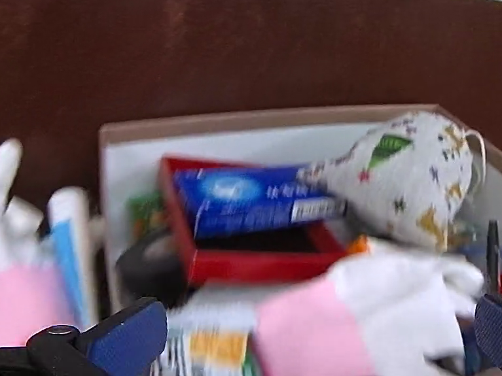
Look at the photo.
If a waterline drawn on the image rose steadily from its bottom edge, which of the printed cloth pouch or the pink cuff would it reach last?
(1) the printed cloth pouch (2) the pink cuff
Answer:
1
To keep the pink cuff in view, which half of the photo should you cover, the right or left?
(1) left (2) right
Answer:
1
